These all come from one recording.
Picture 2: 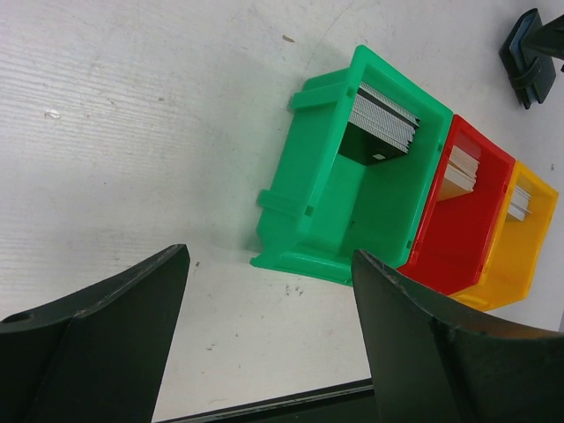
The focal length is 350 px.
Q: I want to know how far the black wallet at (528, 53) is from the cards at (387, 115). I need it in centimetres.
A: around 29.9 cm
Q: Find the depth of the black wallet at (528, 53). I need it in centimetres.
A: around 44.2 cm
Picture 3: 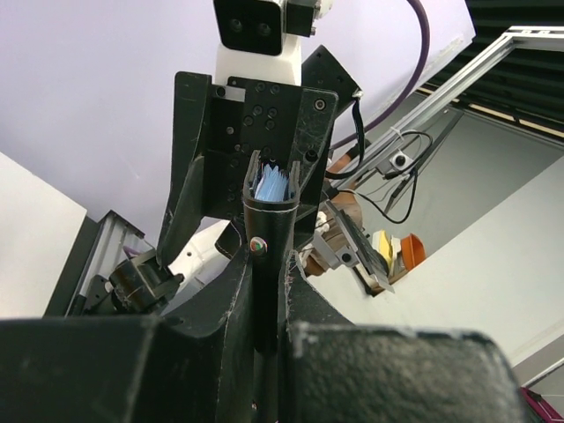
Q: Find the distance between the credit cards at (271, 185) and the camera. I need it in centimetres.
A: around 11.8 cm
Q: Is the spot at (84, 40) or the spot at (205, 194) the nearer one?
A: the spot at (205, 194)
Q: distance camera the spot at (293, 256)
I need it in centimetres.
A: around 12.9 cm
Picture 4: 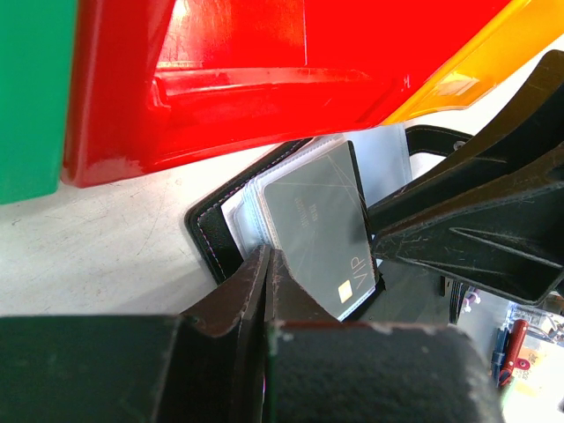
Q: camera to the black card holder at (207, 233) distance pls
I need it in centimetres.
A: around 13.0 cm
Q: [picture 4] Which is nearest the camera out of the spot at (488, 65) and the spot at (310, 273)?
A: the spot at (310, 273)
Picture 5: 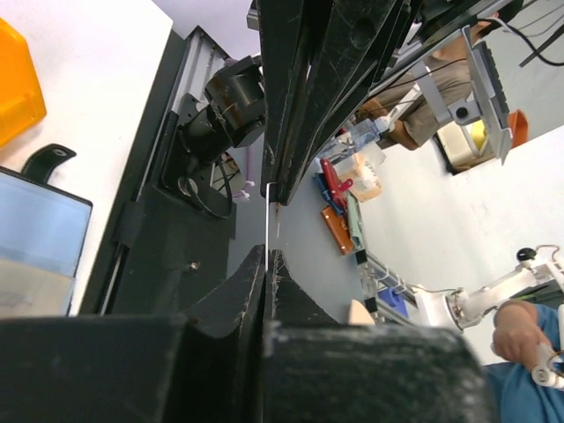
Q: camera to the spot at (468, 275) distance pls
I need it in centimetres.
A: around 226.5 cm
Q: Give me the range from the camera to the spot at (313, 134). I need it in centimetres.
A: around 14.4 cm
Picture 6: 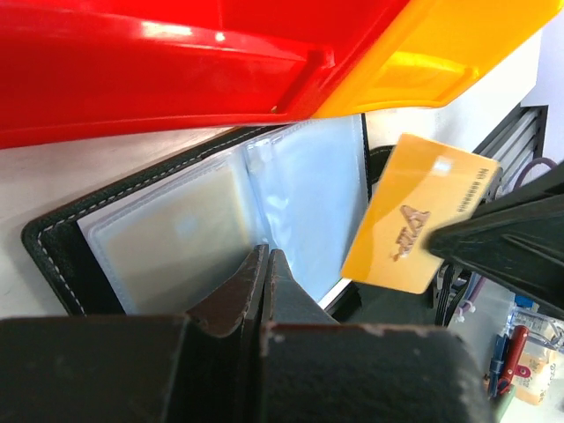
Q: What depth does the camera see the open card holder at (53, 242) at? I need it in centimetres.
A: around 9.5 cm
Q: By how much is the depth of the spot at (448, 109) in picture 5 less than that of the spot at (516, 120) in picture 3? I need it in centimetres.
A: 208.5 cm
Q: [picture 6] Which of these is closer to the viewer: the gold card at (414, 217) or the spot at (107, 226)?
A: the spot at (107, 226)
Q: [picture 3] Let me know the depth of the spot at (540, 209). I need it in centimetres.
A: around 231.2 cm
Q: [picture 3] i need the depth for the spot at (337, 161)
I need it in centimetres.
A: around 83.3 cm
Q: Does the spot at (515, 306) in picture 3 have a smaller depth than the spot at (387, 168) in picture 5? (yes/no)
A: yes
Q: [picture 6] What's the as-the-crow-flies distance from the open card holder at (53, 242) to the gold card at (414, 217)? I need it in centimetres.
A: around 16.0 cm
